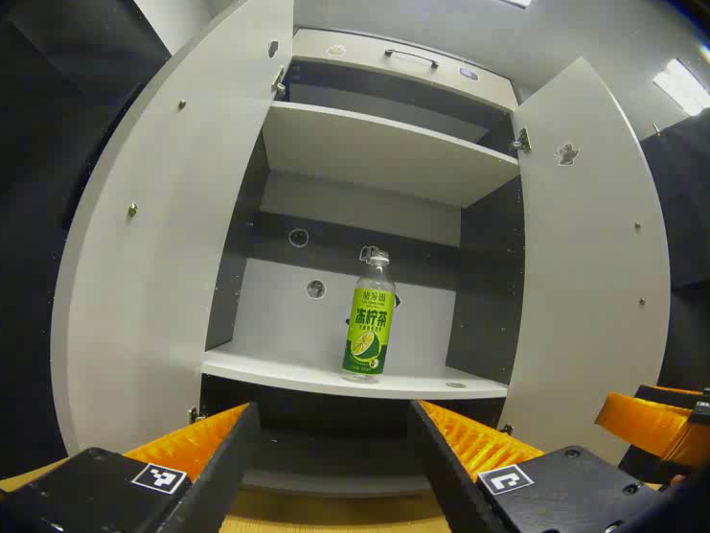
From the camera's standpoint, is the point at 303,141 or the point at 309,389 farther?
the point at 303,141

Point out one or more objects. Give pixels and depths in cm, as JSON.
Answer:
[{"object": "white cabinet", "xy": [386, 151], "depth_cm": 53.1}, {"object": "green label", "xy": [369, 318], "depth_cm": 41.2}]

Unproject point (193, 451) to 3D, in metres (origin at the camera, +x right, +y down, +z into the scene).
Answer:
(-0.062, 0.082, 0.087)

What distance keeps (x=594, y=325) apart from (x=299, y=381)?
37.5 centimetres

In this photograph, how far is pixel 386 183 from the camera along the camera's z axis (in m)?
0.666

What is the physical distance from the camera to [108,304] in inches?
5.61

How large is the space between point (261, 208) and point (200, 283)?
37.5cm

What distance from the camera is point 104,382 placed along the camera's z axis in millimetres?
132

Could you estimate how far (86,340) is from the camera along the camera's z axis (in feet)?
0.390

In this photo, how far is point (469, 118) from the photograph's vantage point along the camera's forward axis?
575 millimetres

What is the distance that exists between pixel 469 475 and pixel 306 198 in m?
0.654

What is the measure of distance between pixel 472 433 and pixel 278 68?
55.5cm

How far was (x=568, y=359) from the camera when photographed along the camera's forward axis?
311 mm

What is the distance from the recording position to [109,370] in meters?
0.140

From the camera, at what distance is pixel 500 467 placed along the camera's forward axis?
0.077m

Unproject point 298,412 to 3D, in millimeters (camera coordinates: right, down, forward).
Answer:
(-119, 353, 587)

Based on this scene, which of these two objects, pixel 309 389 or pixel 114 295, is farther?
pixel 309 389

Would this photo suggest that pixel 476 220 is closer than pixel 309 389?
No
